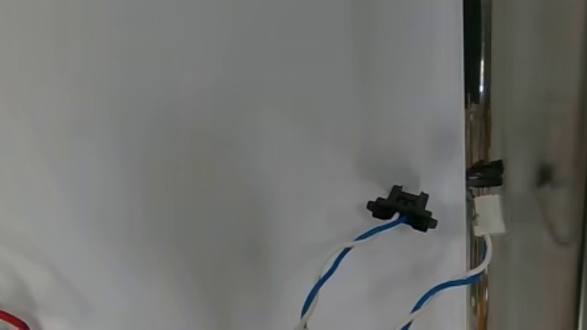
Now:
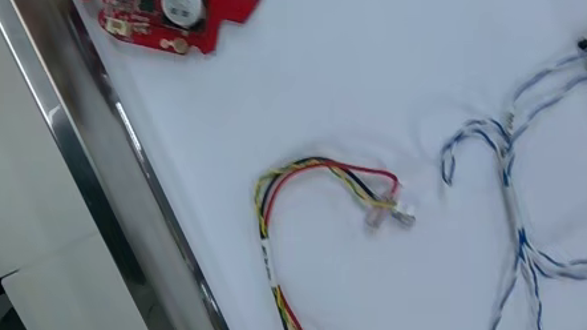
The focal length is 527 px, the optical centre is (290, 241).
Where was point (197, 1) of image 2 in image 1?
out of view
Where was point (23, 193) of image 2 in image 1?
out of view
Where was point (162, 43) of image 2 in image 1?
out of view
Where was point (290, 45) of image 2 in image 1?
out of view
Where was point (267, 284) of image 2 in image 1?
out of view
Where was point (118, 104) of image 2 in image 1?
out of view
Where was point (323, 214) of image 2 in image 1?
out of view
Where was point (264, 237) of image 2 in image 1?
out of view
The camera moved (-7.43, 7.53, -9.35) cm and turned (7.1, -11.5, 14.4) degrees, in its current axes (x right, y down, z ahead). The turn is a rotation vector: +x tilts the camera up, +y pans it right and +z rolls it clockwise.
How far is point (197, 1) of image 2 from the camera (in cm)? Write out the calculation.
Match in image 1: out of view, so can't triangulate
Depth ≈ 20.7 cm
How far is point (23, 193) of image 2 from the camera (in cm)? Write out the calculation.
Match in image 1: out of view, so can't triangulate
Depth ≈ 26.3 cm
